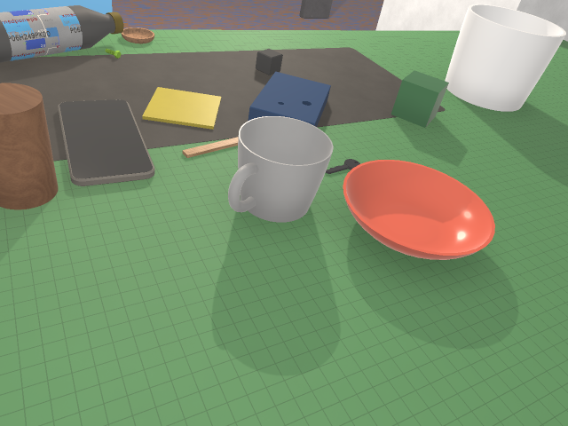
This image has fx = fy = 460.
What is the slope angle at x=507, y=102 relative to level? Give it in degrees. about 84°
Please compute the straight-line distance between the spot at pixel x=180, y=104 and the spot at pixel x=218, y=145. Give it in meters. about 0.101 m
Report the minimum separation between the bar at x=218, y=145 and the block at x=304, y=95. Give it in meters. about 0.028 m
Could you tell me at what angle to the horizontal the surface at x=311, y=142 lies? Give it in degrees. about 85°
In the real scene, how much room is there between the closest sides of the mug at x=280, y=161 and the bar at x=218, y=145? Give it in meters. about 0.065 m
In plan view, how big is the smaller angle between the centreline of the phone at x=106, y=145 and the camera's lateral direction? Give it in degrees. about 65°
